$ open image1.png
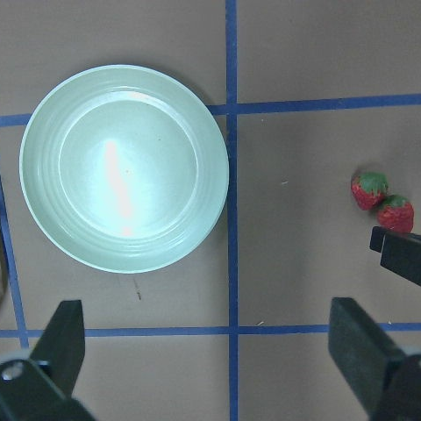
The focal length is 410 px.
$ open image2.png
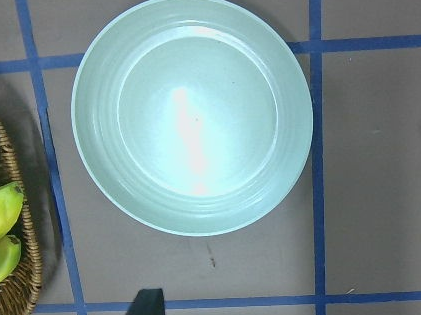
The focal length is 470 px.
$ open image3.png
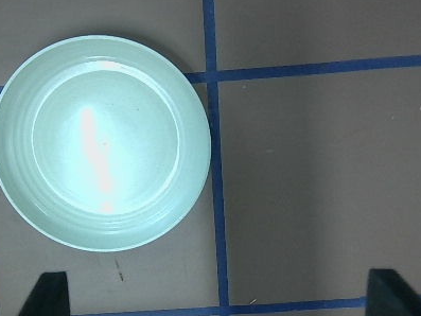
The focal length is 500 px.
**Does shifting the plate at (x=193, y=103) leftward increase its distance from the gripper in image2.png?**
Yes.

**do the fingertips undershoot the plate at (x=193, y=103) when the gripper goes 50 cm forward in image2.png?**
No.

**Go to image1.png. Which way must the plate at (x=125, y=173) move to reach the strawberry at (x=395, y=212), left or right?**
Right.

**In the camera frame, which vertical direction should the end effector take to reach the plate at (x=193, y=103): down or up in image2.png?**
Up.

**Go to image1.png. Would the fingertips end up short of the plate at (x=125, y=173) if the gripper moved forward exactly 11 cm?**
Yes.

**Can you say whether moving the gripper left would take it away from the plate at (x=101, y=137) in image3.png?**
No.

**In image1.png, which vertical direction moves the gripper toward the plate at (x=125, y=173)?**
Up.

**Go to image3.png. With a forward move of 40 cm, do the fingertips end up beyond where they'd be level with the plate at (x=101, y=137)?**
Yes.

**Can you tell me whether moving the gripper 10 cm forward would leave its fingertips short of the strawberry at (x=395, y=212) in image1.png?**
Yes.

